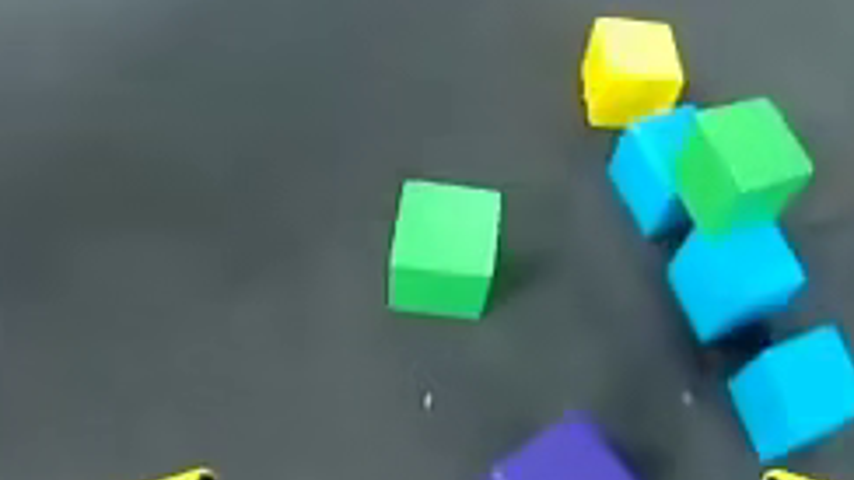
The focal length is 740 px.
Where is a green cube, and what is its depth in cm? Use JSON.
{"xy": [449, 222], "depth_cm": 21.6}
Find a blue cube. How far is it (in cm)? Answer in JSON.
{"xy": [799, 390], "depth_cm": 20.5}
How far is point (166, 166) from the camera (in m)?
0.245
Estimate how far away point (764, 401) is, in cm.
21.4
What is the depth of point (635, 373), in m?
0.233
